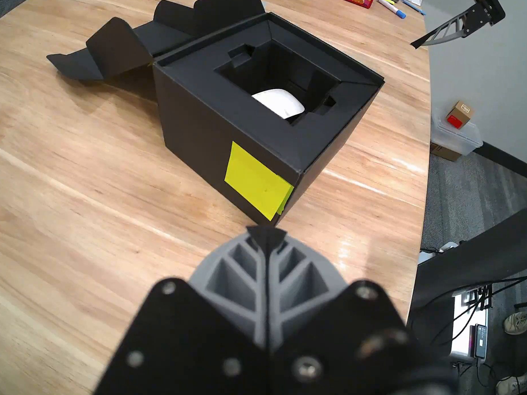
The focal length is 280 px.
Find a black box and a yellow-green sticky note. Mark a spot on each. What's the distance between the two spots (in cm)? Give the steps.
Black box: at (233, 140), depth ≈ 29.6 cm
Yellow-green sticky note: at (261, 187), depth ≈ 31.5 cm
Offset in the image plane ≈ 6.0 cm
Depth offset = 31.5 - 29.6 = 1.9 cm
Distance = √(offset in the image plane² + depth offset²) = √(6.0² + 1.9²) = 6.3 cm
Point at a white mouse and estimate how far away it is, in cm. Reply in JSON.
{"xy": [276, 99], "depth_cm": 39.6}
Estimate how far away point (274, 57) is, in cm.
41.0
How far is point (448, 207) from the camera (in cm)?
144.8
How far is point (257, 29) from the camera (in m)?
0.41
